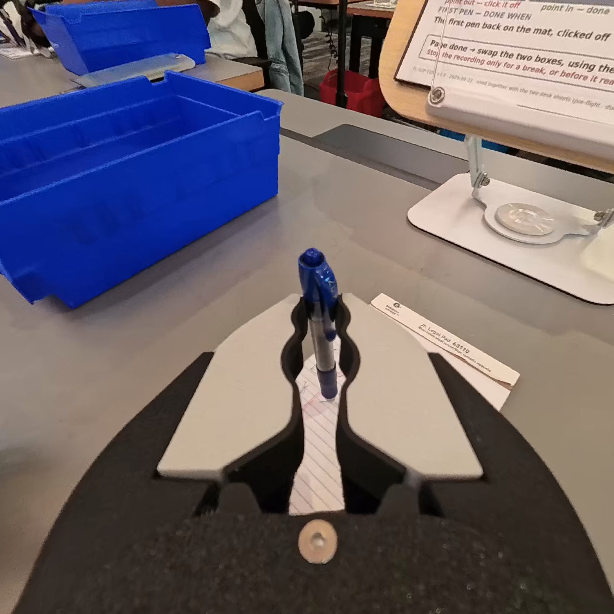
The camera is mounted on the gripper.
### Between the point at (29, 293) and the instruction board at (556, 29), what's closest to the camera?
The instruction board at (556, 29) is in front.

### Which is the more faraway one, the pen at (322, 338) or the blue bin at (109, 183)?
The blue bin lies farther out.

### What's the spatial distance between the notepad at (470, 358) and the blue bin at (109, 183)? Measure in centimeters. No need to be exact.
Close to 31 cm.

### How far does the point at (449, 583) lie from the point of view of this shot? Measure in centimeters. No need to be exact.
4 cm or so.

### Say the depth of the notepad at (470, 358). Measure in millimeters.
237 mm from the camera.

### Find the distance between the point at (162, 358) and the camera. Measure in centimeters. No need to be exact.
The camera is 25 cm from the point at (162, 358).

